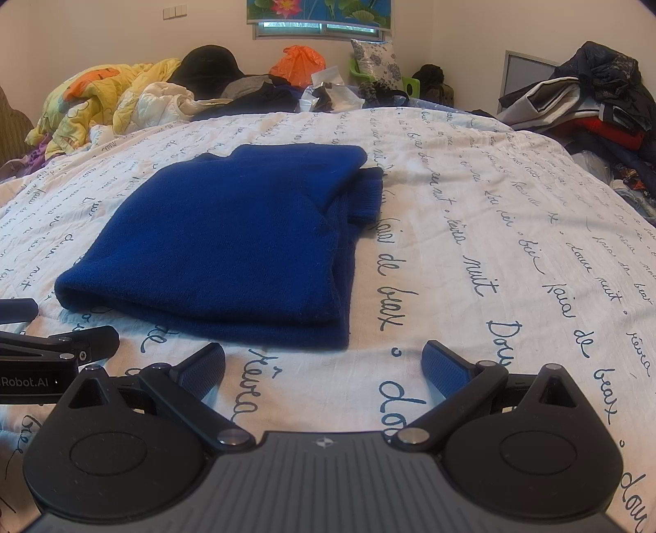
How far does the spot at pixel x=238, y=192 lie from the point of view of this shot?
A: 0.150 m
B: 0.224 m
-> B
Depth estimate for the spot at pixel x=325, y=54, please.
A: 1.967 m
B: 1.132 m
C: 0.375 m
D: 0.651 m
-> A
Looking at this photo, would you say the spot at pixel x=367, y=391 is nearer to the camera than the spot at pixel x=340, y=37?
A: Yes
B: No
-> A
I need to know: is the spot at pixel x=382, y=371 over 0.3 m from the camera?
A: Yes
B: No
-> B
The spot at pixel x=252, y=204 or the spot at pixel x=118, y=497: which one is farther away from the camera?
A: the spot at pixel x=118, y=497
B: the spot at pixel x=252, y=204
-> B
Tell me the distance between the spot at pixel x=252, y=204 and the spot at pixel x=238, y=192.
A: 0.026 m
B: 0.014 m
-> A
